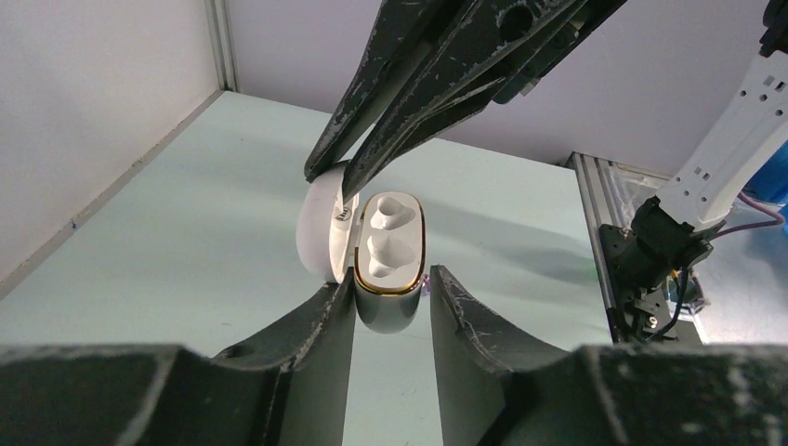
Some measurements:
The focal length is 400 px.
Estimate the distance between the fingertips and the white charging case at pixel (375, 243). Measure in centimetres.

about 1.9 centimeters

